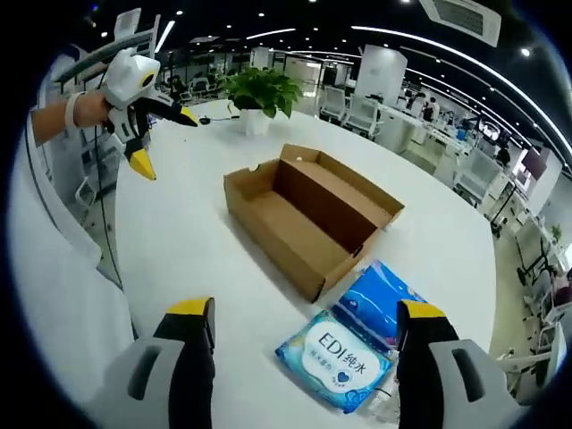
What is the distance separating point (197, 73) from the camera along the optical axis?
3829 millimetres

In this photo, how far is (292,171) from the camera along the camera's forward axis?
0.427 metres

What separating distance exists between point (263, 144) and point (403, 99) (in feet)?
16.250

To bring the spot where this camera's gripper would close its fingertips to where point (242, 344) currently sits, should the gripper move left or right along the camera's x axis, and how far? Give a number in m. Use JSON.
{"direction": "left", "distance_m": 0.096}

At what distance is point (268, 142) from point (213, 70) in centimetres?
603.1

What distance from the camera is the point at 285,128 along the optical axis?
90.7 cm

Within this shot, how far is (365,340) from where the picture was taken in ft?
0.819

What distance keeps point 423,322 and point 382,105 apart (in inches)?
132.96

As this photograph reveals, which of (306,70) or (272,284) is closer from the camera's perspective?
(272,284)

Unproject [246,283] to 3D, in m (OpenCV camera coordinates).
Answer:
(-0.092, 0.115, 0.305)

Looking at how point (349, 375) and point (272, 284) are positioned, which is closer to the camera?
point (349, 375)

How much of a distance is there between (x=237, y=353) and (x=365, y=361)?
181mm

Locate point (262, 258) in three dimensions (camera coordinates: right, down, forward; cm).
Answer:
(-6.9, 7.8, 34.7)

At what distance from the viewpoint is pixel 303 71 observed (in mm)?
4814

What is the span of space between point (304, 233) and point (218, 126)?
83.8 cm

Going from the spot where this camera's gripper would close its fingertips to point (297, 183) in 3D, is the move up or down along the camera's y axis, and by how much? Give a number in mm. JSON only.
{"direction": "up", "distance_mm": 133}

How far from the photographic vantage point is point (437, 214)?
54.2 cm

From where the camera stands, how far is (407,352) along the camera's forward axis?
61 mm

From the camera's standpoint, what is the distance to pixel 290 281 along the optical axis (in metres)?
0.316

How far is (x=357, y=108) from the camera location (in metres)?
2.533

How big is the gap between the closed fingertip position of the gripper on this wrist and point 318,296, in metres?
0.152

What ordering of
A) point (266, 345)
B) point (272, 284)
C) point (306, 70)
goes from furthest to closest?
point (306, 70) > point (272, 284) > point (266, 345)

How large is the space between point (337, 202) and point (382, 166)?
49.3cm

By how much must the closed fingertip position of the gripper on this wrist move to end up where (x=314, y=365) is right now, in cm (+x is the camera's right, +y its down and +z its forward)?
(0.7, 12.1, 4.6)

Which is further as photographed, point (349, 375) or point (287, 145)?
point (287, 145)

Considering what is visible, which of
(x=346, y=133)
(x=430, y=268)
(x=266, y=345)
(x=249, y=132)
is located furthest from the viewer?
(x=346, y=133)

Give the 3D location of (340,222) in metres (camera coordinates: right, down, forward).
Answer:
(0.084, 0.011, 0.373)
